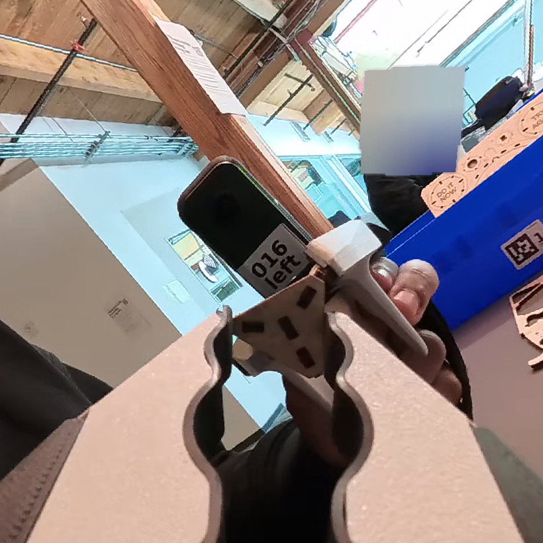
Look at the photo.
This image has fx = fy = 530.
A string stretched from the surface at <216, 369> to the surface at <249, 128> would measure 216.2cm.
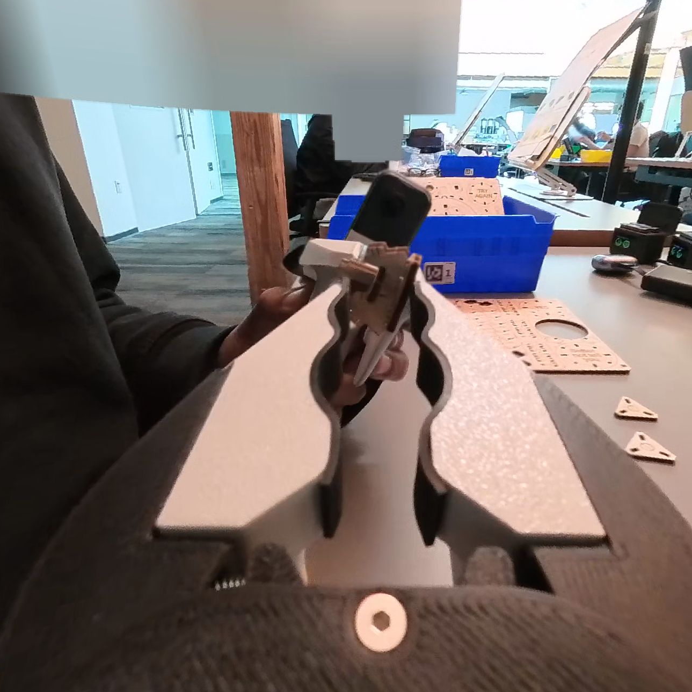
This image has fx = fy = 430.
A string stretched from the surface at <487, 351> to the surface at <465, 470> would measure 3.5cm.
